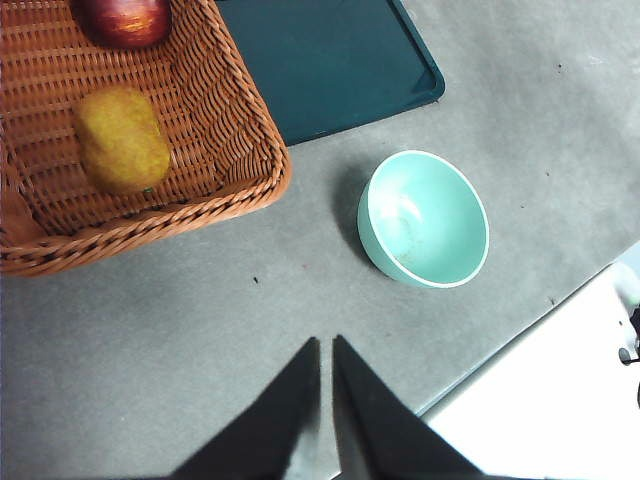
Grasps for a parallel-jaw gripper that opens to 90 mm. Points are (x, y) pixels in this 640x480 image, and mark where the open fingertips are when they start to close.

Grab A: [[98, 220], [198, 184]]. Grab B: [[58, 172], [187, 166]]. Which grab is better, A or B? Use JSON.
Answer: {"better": "B", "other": "slips"}

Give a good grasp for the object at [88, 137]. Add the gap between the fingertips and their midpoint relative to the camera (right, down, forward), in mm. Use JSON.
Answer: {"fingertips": [[63, 160], [173, 142]], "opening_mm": 71, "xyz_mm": [-139, -60, 308]}

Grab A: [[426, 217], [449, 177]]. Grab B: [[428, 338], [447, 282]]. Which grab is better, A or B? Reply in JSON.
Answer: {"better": "A", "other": "finger_hits_object"}

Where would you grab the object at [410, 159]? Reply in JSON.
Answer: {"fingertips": [[383, 144], [405, 200]]}

